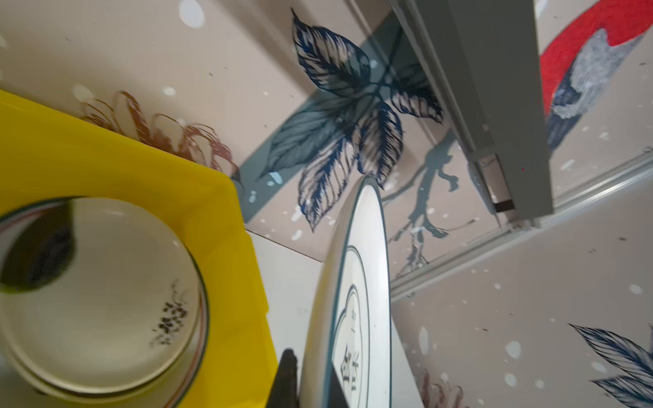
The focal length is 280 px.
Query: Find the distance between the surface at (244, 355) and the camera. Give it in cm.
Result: The surface at (244, 355) sits about 26.5 cm away.
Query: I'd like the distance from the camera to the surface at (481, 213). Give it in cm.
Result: Depth: 70.1 cm.
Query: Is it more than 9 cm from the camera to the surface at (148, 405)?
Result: yes
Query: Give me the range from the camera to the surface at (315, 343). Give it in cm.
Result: Roughly 8.0 cm.
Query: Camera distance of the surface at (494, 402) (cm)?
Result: Estimated at 67.2 cm.
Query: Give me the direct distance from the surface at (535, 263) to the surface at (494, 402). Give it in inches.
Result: The distance is about 12.5 in.
